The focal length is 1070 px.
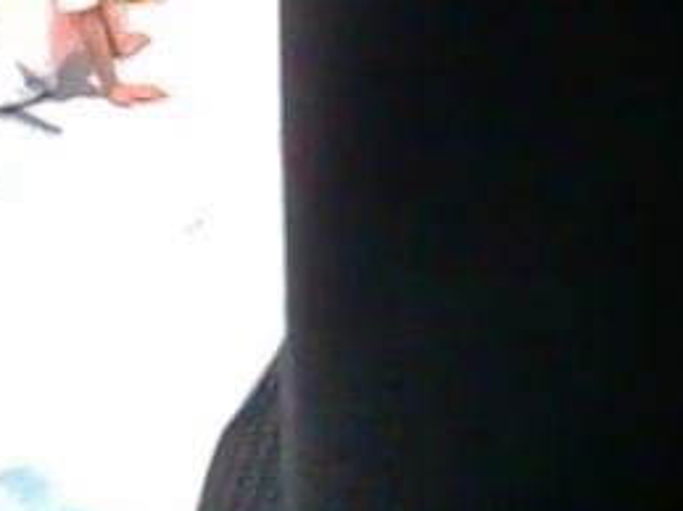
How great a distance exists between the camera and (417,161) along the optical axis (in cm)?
5.2

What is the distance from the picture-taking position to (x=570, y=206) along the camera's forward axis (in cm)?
5.2

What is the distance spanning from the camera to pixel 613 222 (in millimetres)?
52

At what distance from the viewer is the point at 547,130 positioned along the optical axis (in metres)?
0.050

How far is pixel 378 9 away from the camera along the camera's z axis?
0.049 metres

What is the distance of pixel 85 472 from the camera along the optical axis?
115.2 centimetres

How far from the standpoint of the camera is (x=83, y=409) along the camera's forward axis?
122.6 centimetres
